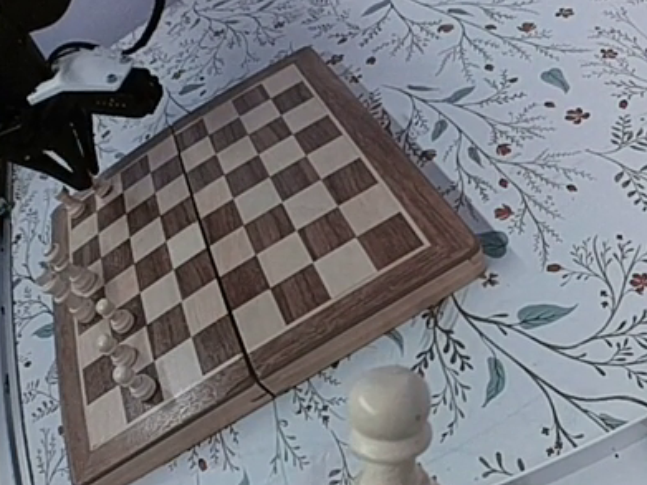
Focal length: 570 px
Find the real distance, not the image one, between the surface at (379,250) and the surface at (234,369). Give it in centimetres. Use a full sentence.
A string stretched from the surface at (379,250) to the surface at (234,369) would measure 10.7 cm.
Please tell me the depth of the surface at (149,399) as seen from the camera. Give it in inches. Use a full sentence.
The camera is separated from the surface at (149,399) by 12.7 in.
